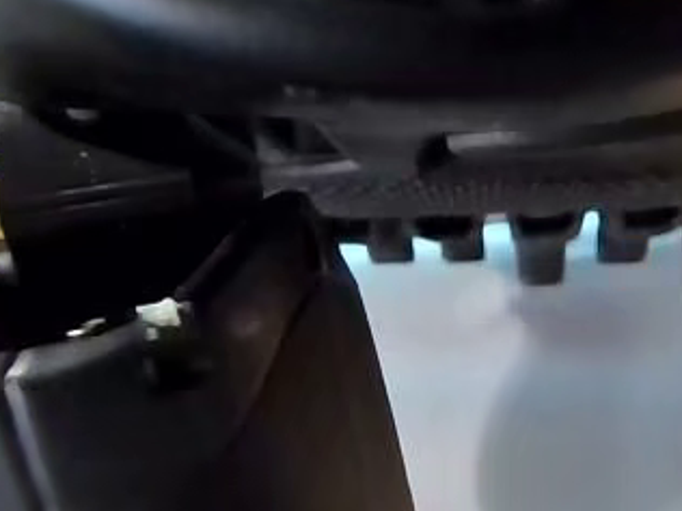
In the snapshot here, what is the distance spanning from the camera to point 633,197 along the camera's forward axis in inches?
3.30

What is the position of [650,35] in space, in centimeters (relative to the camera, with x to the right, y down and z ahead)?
(2.7, -1.9, 5.6)

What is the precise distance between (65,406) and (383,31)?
0.135 feet

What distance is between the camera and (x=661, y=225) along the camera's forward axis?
10.3 centimetres

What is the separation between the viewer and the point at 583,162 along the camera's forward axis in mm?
73

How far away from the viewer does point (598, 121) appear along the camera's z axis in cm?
6.3

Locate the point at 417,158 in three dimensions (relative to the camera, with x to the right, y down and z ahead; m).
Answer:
(0.009, -0.011, 0.075)

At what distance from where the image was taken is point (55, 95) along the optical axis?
0.229 ft

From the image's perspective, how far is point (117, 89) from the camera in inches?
2.62

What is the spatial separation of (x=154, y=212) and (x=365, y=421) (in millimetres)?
34

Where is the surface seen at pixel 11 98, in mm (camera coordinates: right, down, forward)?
(-32, -16, 72)

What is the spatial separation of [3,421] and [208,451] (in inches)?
0.62

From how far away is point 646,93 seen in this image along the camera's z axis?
0.190ft

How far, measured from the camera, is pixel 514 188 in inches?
3.28

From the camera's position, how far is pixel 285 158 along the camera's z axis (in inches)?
3.08
